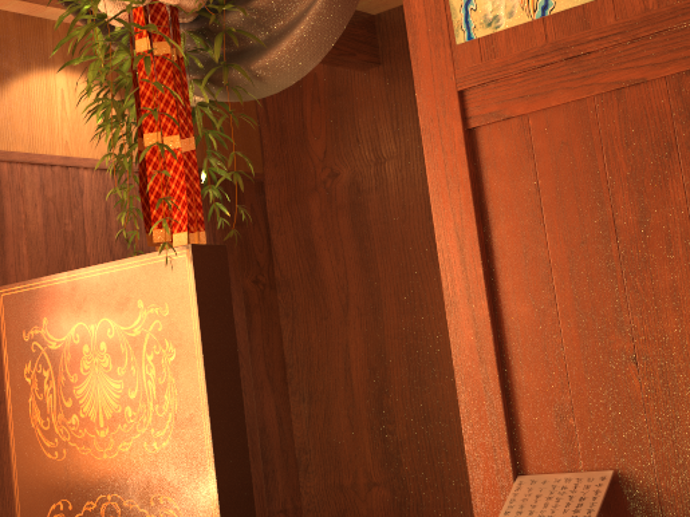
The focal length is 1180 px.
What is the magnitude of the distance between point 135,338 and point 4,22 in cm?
215

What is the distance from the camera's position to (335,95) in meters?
5.76

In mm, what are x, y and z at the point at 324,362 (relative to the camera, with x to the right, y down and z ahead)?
(-98, 503, 5793)

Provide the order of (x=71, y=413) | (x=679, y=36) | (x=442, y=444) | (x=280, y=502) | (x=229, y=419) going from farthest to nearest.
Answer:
1. (x=280, y=502)
2. (x=442, y=444)
3. (x=71, y=413)
4. (x=229, y=419)
5. (x=679, y=36)

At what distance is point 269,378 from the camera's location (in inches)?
230

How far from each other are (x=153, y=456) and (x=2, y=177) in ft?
6.34

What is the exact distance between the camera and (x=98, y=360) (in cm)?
340

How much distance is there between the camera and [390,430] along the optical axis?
555cm

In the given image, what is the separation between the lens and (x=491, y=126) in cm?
290

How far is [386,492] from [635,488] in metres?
2.98

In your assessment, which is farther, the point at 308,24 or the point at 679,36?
the point at 308,24

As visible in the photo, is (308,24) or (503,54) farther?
(308,24)

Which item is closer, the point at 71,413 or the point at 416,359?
the point at 71,413

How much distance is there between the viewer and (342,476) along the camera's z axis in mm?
5727

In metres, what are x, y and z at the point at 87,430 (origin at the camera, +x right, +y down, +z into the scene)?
(-0.74, 0.49, 3.42)

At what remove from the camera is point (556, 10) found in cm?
276

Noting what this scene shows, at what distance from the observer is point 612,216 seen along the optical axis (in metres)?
2.71

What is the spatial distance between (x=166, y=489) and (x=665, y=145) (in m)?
1.61

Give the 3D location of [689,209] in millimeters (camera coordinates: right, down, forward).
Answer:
(754, -108, 2596)

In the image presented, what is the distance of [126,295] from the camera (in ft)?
11.0

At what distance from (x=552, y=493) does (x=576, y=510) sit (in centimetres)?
10

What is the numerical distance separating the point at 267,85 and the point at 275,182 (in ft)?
8.37

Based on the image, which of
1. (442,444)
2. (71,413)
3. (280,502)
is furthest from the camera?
(280,502)
